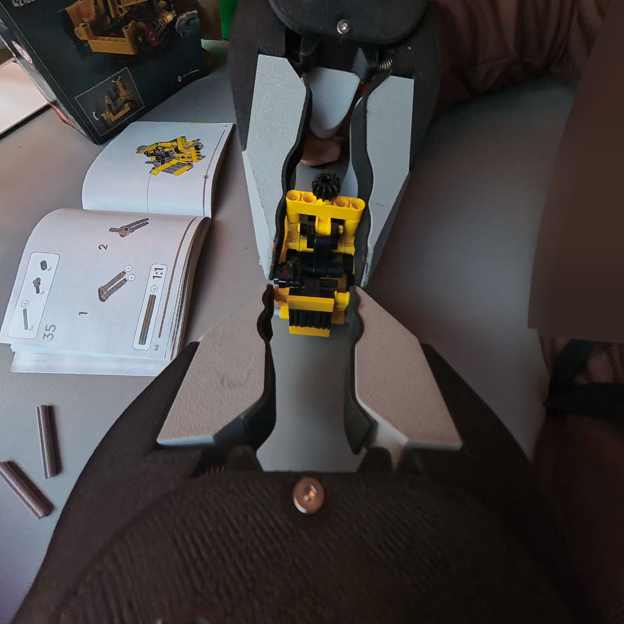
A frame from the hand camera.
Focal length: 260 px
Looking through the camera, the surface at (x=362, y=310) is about 0.109 m away.
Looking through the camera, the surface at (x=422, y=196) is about 0.215 m away.
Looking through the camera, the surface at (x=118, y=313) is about 0.160 m away.
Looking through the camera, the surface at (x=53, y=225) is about 0.172 m away.
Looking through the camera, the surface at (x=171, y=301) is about 0.163 m away.
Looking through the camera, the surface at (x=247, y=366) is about 0.082 m away.
